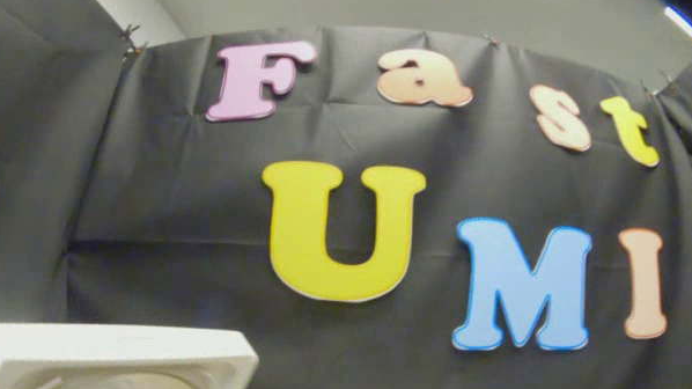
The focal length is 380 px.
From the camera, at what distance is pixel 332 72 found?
3.312 ft

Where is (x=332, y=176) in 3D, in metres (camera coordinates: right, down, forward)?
(-0.028, -0.046, 0.833)

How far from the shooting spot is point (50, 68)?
72.7 centimetres

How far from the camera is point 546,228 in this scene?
2.593 feet

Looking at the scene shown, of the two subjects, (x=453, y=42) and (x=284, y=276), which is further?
(x=453, y=42)

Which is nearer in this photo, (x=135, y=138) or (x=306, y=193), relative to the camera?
(x=306, y=193)

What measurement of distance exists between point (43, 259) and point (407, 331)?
884 mm

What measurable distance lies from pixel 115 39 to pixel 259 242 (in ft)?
3.312

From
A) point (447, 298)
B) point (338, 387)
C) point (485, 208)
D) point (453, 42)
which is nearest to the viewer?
point (338, 387)

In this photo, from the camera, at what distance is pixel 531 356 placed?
673mm

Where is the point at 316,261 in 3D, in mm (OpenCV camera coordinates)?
(-61, 157, 758)

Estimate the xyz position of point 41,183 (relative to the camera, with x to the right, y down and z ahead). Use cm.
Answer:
(-73.4, -8.5, 69.4)

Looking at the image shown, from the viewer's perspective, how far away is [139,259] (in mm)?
769

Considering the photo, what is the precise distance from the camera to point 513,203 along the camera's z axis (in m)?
0.815

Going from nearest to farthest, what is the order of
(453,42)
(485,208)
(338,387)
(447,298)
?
(338,387) → (447,298) → (485,208) → (453,42)

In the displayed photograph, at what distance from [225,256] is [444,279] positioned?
48.1 centimetres

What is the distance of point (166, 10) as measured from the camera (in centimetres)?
241.3

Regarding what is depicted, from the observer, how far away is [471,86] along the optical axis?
96.2 cm

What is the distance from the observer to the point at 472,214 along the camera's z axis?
0.804 metres

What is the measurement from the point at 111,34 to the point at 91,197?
70.0cm

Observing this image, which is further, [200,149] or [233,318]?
[200,149]

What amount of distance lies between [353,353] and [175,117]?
0.855 meters

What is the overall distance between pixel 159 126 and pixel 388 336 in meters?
0.875
